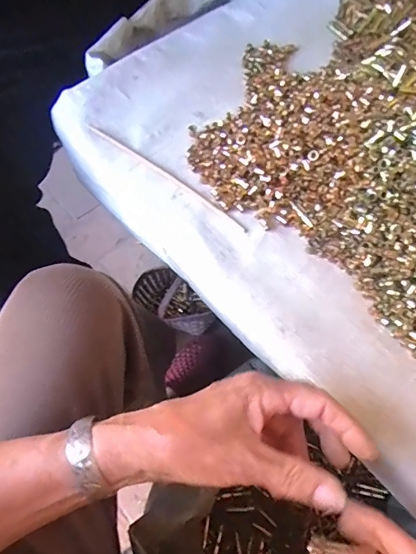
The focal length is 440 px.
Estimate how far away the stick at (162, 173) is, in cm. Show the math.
Opposite edges: (90, 125), (247, 230)
Actual size ≈ 20.0 cm
Apparent size = √((247 − 90)² + (230 − 125)²) = 189 px
Distance from the camera = focal length × actual size ÷ apparent size = 440 × 20.0 ÷ 189 = 46.6 cm
